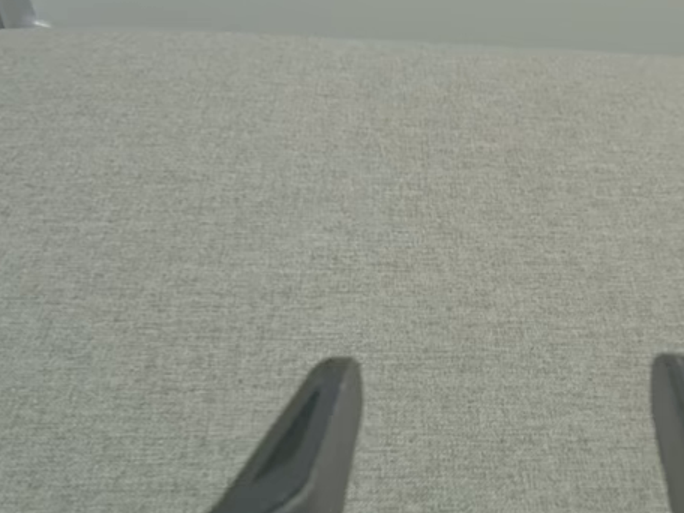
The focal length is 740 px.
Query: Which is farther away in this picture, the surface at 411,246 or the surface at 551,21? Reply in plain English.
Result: The surface at 551,21, I'd say.
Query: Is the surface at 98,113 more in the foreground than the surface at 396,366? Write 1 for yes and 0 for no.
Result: 0
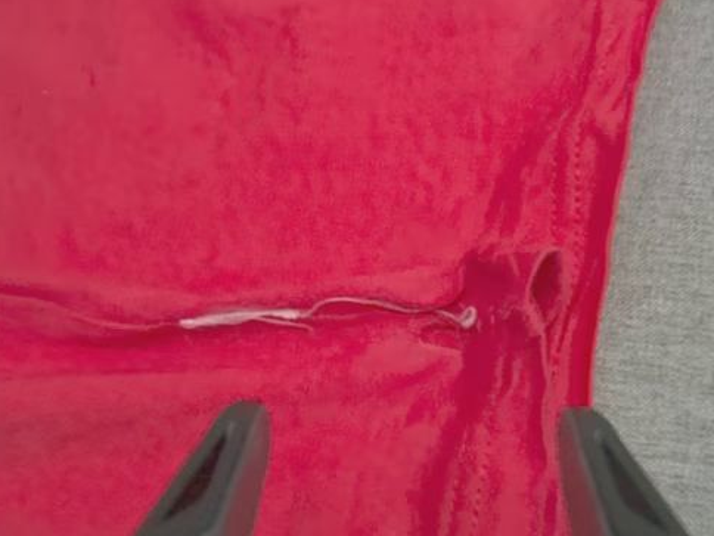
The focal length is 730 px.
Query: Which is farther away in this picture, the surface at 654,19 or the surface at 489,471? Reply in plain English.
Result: The surface at 654,19, I'd say.
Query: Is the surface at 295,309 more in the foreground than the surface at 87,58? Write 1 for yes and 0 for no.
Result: 1
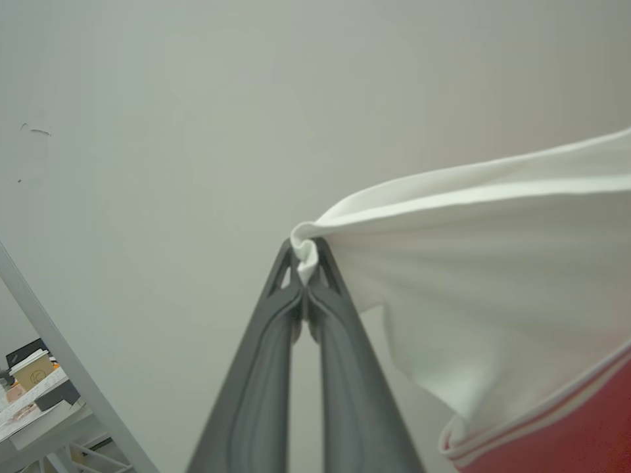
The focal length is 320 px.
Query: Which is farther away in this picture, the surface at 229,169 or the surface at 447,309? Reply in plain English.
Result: The surface at 229,169, I'd say.
